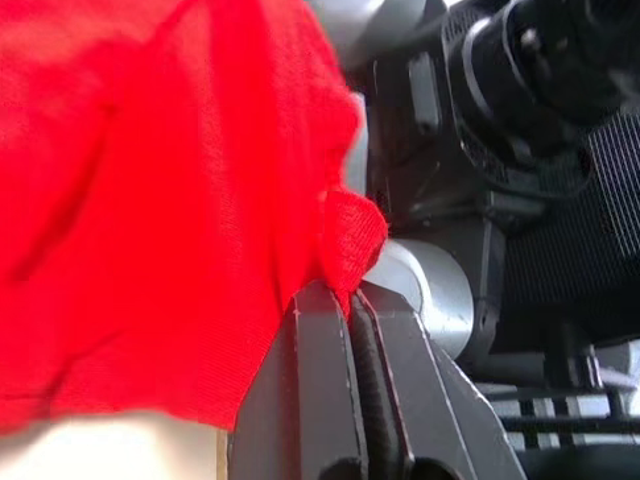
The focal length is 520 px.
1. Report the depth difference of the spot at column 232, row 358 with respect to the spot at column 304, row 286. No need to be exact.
It's 2cm farther away.
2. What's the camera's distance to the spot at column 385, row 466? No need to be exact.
Its depth is about 6cm.
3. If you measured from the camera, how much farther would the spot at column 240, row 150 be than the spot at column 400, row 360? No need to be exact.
By about 4cm.
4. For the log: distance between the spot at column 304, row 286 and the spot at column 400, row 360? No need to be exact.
Somewhere around 2cm.
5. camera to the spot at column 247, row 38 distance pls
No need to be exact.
11cm, roughly.
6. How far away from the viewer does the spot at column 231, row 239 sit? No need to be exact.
It's roughly 10cm from the lens.
